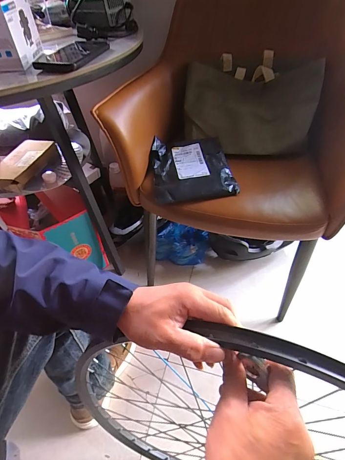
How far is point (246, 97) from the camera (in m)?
0.712
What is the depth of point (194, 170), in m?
0.655
